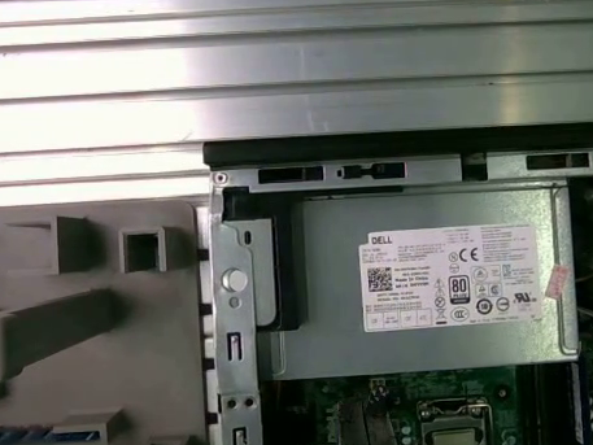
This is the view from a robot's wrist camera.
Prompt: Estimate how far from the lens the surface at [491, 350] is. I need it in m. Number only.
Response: 0.216

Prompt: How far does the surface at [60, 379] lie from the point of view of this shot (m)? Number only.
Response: 0.376

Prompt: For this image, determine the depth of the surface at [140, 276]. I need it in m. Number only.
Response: 0.376

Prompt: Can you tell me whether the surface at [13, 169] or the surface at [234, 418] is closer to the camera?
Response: surface at [234, 418]

